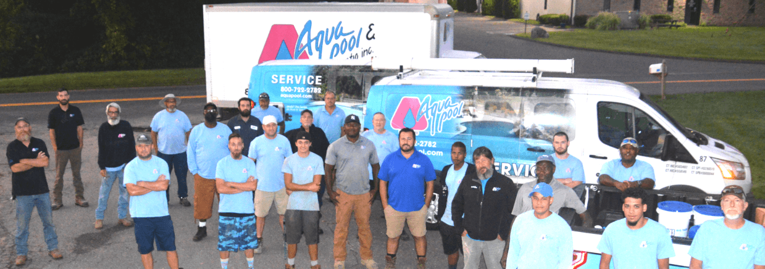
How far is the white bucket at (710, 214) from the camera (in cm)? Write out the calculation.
Edges: (693, 216), (724, 214)
Actual size ≈ 30.5 cm
Size in pixels = sqrt((724 - 693)^2 + (216 - 214)^2) = 31 px
Focal length ≈ 600 px
Distance from the camera = focal length * actual size / size in pixels = 600 * 30.5 / 31 = 590.3 cm
